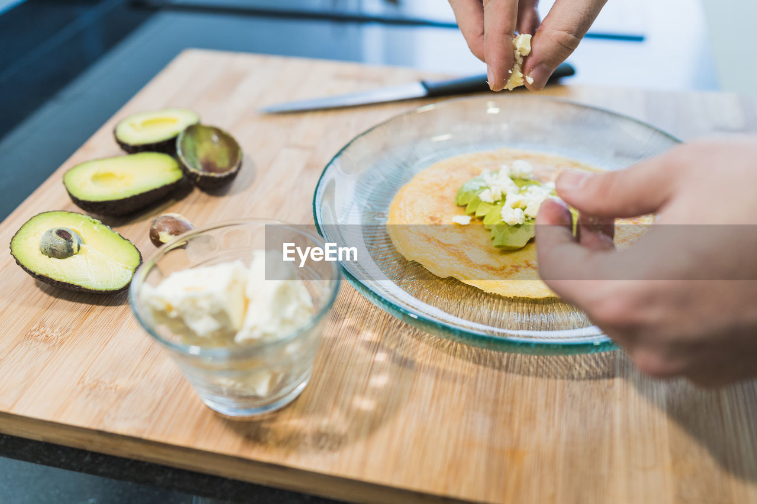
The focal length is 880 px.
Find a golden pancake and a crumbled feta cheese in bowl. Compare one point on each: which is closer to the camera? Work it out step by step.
Golden pancake: at (473, 237), depth ≈ 57.3 cm
Crumbled feta cheese in bowl: at (237, 312), depth ≈ 43.7 cm
Compare the depths: 43.7 < 57.3
Closer: crumbled feta cheese in bowl
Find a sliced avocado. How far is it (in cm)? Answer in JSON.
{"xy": [74, 252], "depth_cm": 53.1}
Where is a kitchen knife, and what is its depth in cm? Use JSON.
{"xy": [401, 92], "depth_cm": 73.8}
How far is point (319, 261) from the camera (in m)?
0.482
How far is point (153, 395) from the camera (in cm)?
48.2
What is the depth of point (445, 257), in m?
0.552
